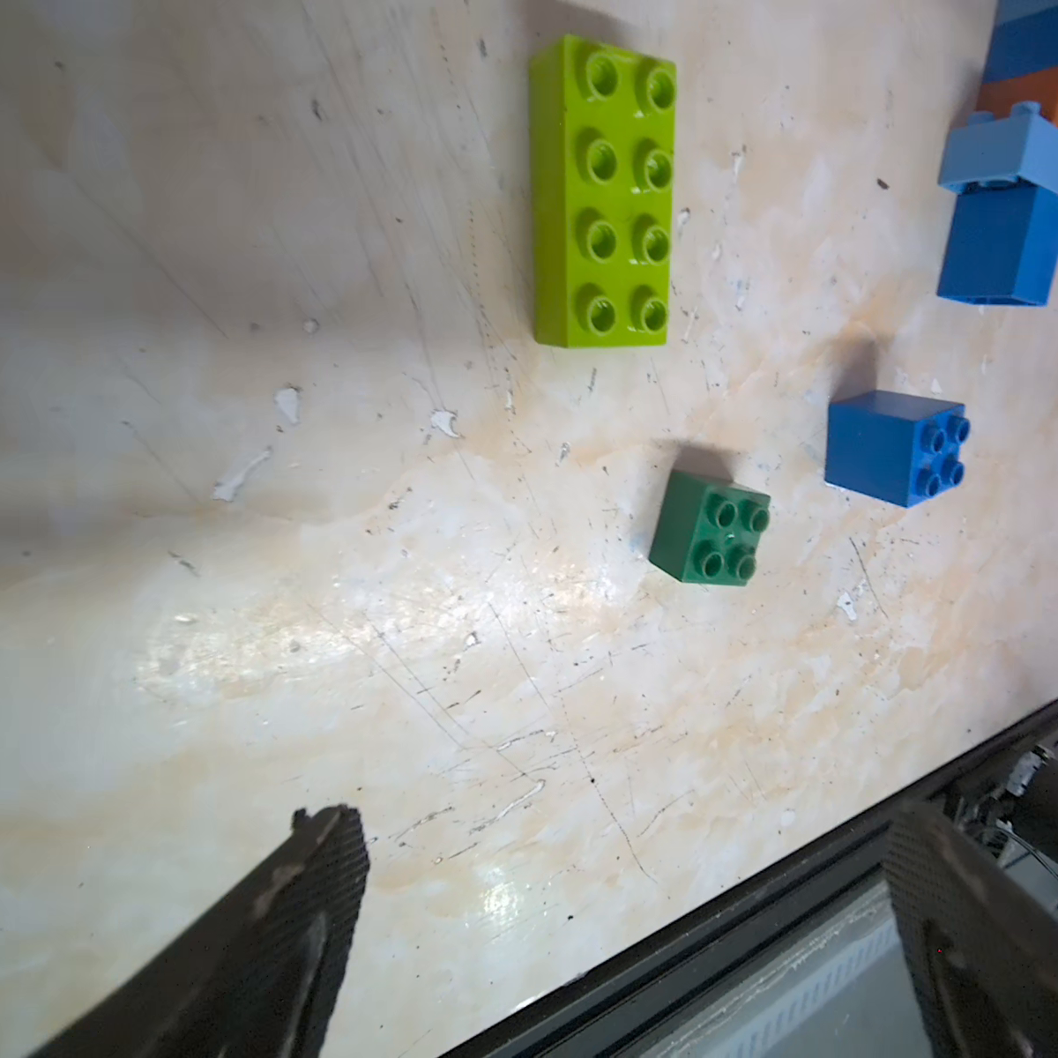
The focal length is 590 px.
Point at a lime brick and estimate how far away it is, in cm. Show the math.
Position in the image: (604, 191)
Endpoints: (533, 191), (673, 191)
Size in the image = 673 - 533 = 140 px
Physical size ≈ 3.4 cm
Distance from the camera = focal length · physical size / size in the image = 590 · 3.4 / 140 = 14.3 cm
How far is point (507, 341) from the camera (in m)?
0.16
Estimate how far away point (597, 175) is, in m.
0.14
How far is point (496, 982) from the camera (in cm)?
21.8
